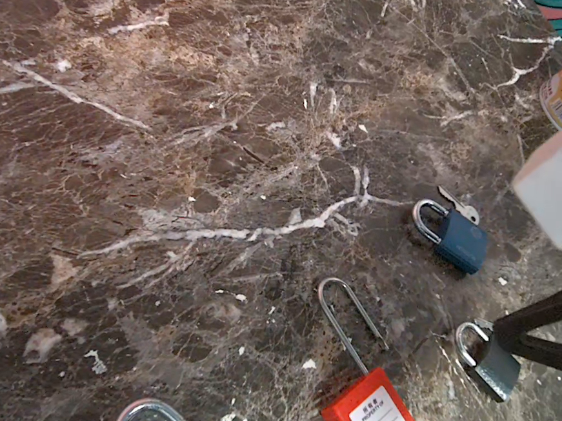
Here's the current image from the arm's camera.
Ranked by vertical place in the image, with rank 1 nearest the top edge, which of the blue padlock @ (459, 239) or the dark grey padlock @ (498, 371) has the lower-numbered rank?
the blue padlock
If y increases upward from the bottom of the image, is the y of the dark grey padlock @ (498, 371) minus the y of the blue padlock @ (459, 239) negative or positive?
negative
